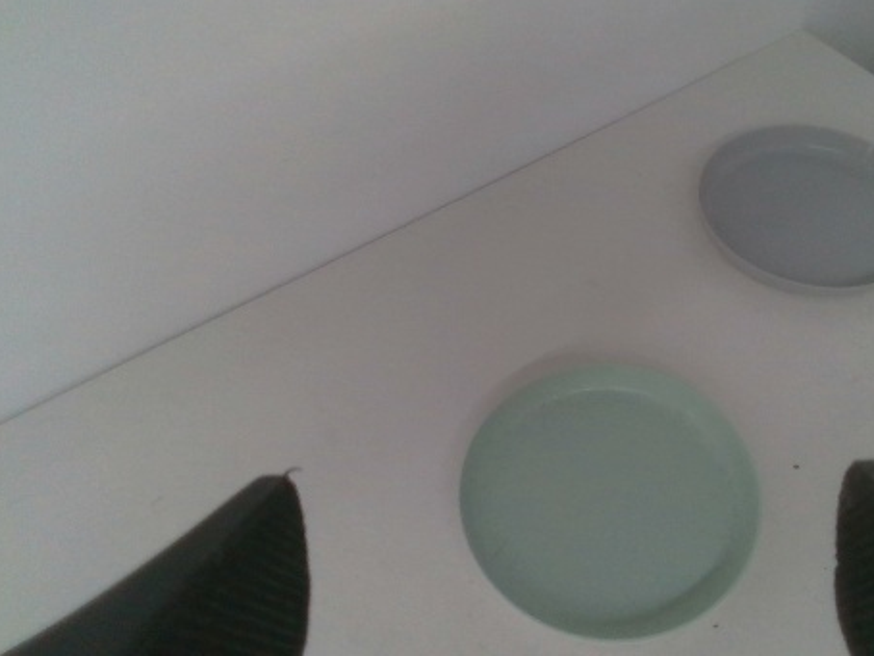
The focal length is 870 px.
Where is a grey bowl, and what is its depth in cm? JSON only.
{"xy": [817, 208], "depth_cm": 73.4}
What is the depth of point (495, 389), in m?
0.63
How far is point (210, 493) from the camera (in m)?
0.58
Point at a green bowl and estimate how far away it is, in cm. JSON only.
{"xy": [611, 499], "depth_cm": 56.5}
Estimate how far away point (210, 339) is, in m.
0.66
